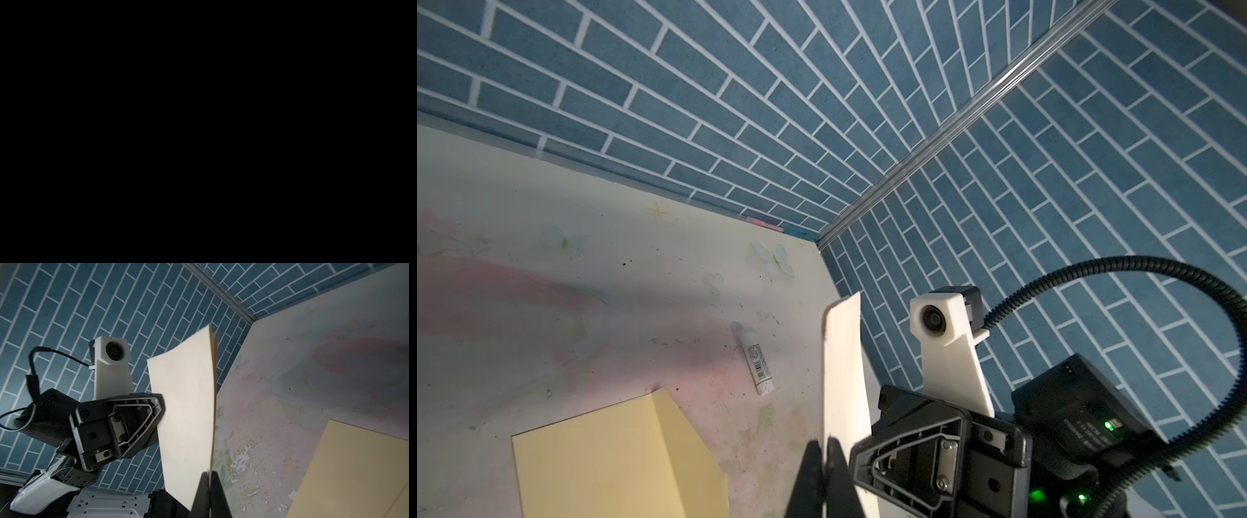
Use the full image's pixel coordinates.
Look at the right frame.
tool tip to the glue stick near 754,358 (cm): 36.7
